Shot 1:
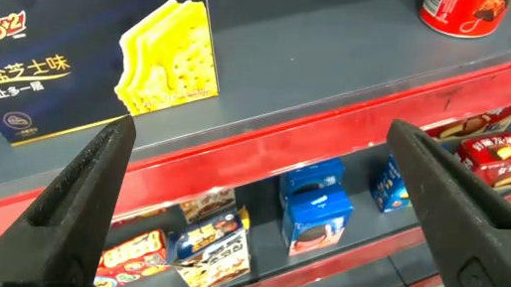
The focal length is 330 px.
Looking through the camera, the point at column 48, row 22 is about 6.8 inches away.
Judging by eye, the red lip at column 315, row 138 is 10.0 inches from the camera.
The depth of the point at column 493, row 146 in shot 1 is 23.6 inches.
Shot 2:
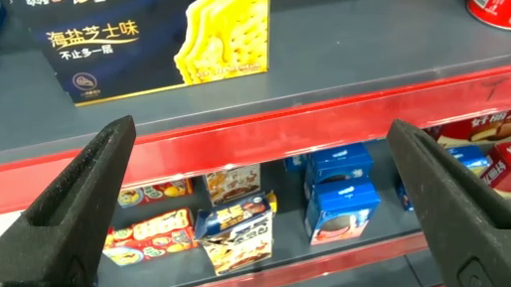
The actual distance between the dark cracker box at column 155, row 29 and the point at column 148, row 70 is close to 1.3 inches.
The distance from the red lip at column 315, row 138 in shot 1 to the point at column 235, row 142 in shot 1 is 2.5 inches.
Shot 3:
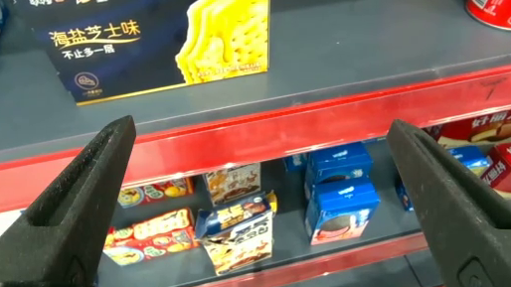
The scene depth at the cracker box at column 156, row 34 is 8.7 inches.
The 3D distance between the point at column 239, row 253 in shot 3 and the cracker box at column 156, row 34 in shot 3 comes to 15.5 inches.
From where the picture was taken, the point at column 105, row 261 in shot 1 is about 19.2 inches away.
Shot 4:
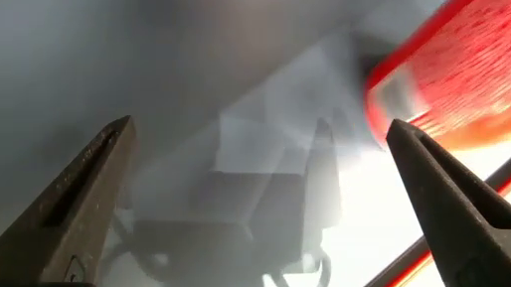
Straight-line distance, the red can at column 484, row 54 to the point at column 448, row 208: 2.1 inches.
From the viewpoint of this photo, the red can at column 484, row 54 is 4.3 inches away.
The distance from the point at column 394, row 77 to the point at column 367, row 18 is 2.6 inches.
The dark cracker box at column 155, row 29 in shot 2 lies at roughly 8.5 inches from the camera.
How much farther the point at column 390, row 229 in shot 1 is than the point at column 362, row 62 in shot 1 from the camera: 13.3 inches.
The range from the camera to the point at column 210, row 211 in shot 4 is 6.5 inches.
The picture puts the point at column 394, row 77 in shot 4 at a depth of 5.9 inches.
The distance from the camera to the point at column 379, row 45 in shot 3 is 11.7 inches.
